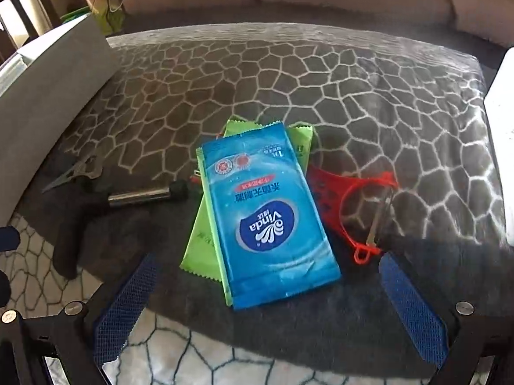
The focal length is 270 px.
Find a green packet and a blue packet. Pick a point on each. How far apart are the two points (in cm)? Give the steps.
Green packet: pixel (201, 261), depth ≈ 16.5 cm
Blue packet: pixel (274, 251), depth ≈ 15.6 cm
Difference in the image plane ≈ 4.8 cm
Depth difference = 16.5 - 15.6 = 0.9 cm
Straight-line distance = √(difference in the image plane² + depth difference²) = √(4.8² + 0.9²) = 4.9 cm
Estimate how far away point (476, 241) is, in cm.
14.8
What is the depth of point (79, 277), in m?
0.162
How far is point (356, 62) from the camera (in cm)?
28.7
